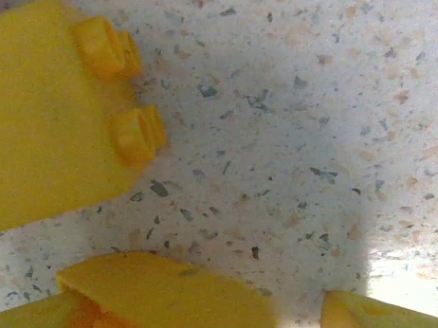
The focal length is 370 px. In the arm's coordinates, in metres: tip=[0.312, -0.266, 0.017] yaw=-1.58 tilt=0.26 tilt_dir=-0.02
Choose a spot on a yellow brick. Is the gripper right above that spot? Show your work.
Yellow brick: pixel (176, 318)
Where the gripper would land: (208, 310)
Gap right in the image ≈ -0.006 m
Gap up in the image ≈ 0.009 m (measured in the arm's xy plane; from this camera angle, the point appears below the landing spot)
Image right, in the arm's axes = (cos(yaw), sin(yaw)) = (cos(-1.58), sin(-1.58)) = (-0.009, -1.000)
Image up, in the arm's axes = (-sin(yaw), cos(yaw)) = (1.000, -0.009)
Move = gap right · image right + gap up · image up = -0.006 · (-0.009, -1.000) + 0.009 · (1.000, -0.009) = (0.009, 0.006) m
Goal = tip + move = (0.312, -0.266) + (0.009, 0.006) = (0.321, -0.260) m
Distance to move = √(0.009² + 0.006²) = 0.011 m
Lined up (within 0.02 m)? 0.011 < 0.02, so yes
